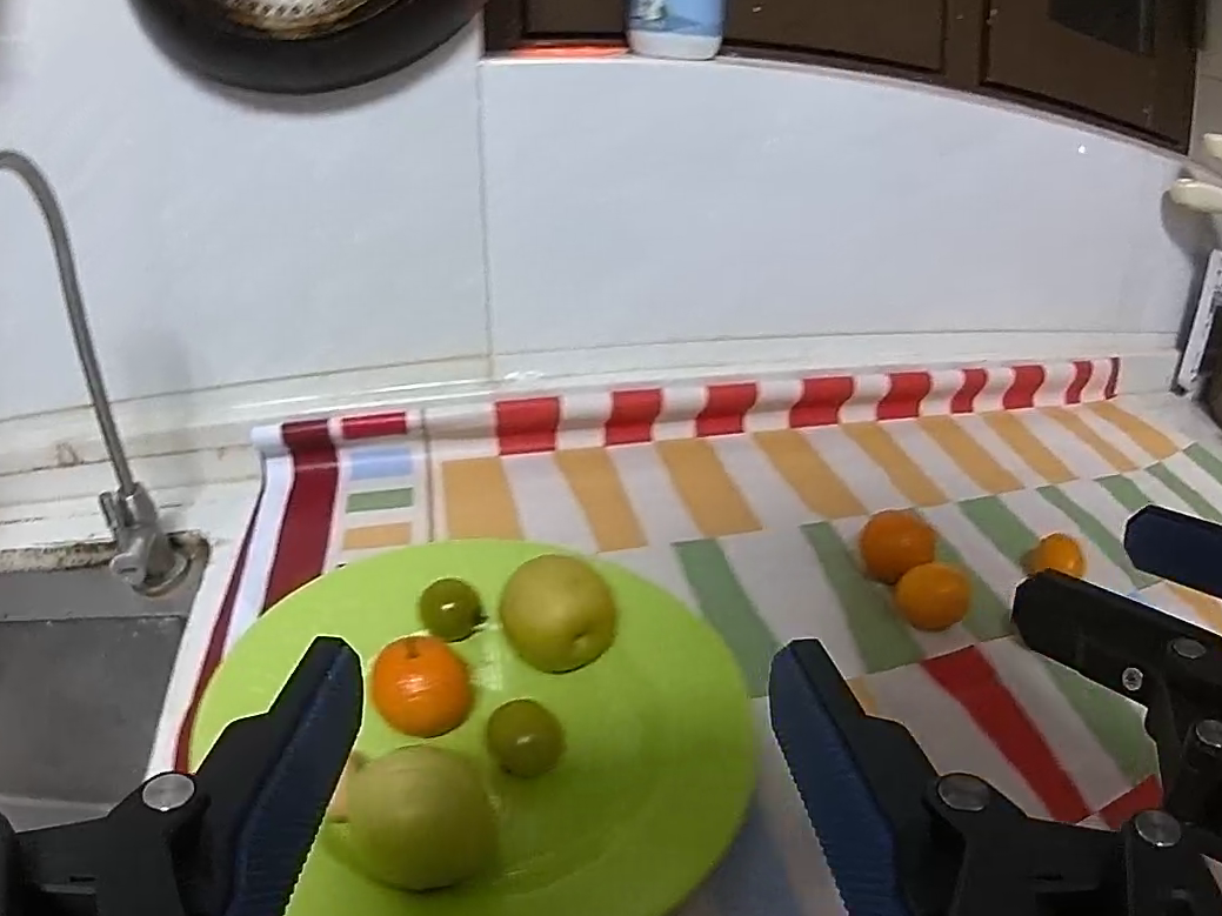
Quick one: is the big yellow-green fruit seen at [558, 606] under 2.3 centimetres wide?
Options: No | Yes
No
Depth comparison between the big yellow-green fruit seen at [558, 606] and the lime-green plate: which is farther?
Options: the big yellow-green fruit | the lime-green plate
the big yellow-green fruit
